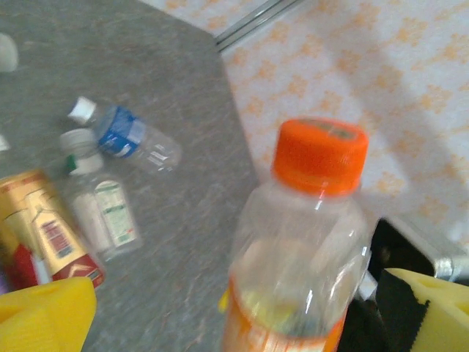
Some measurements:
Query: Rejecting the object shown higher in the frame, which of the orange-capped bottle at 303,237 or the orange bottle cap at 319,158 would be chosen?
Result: the orange-capped bottle
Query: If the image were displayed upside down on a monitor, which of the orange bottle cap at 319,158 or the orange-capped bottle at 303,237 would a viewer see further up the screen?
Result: the orange-capped bottle
